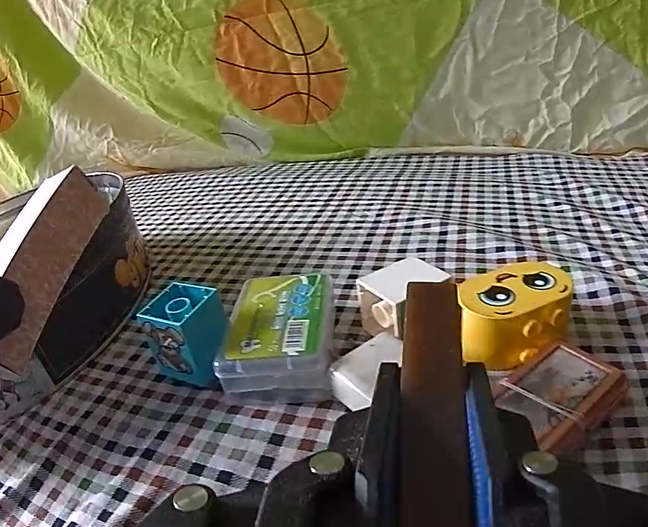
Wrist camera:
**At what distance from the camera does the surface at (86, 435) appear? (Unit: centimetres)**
The surface at (86, 435) sits about 19.1 centimetres away.

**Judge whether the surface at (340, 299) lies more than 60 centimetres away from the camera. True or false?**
false

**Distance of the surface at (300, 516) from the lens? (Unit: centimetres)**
Close to 6.6 centimetres.

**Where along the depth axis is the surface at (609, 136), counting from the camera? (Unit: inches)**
That's 16.5 inches.

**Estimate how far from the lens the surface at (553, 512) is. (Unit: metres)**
The camera is 0.059 metres from the surface at (553, 512).

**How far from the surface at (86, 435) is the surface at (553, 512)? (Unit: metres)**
It comes to 0.212 metres.

